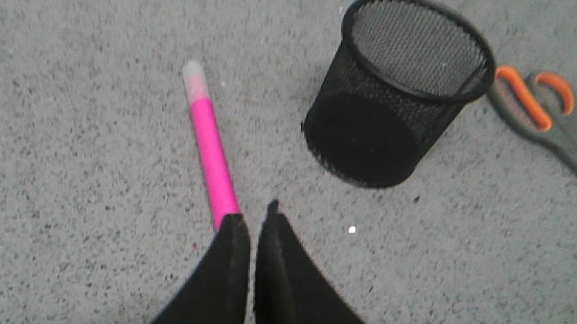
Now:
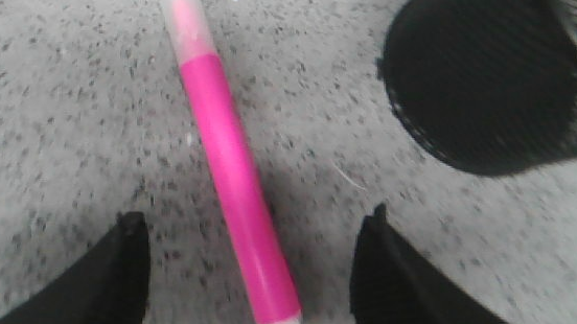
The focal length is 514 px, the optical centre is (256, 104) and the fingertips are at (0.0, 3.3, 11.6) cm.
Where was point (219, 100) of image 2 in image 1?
[210, 120]
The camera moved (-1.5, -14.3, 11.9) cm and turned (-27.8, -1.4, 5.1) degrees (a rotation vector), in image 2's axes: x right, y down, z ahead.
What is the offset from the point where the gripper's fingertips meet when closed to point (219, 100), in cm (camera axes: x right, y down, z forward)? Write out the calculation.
In image 1: (210, 120)
Lens distortion: small
Corrected for the turn = (210, 120) rotated by (27.8, 1.4, -5.1) degrees = (208, -142)
Parallax in y = -142 - 100 = -242 px
Pixels from centre = -142 - 104 = -246 px
Depth = (focal length · move down - pixels from centre · move ahead) / parallax = (514 · (-14.3) - (-246) · 11.9) / (-242) = (-7350.2 - (-2927.4)) / (-242) = -4422.8 / (-242) = 18.3 cm
Right of the camera = (x - centre x) · depth / focal length = (219 - 256) · 18.3 / 514 = -1.3 cm
Down from the camera = (y - centre y) · depth / focal length = (100 - 104) · 18.3 / 514 = -0.1 cm
From the fingertips = (right, down, depth) - fingertips = (-1.3, -0.1, 18.3) - (0.0, 3.3, 11.6) = (-1.3, -3.4, 6.7) cm
Is that point where the fingertips would close? no
